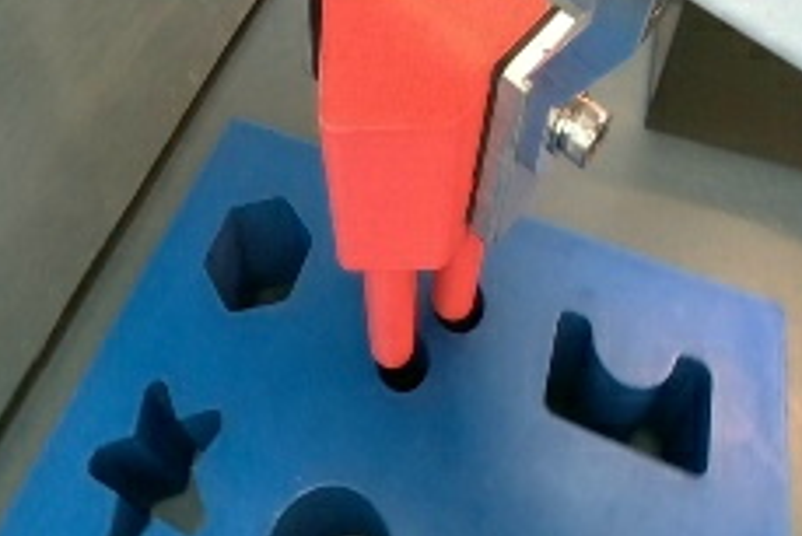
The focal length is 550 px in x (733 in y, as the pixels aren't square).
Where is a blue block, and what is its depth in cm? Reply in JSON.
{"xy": [593, 478], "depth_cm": 16.9}
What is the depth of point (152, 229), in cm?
29.4
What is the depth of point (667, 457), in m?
0.20
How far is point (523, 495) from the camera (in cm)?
16.8
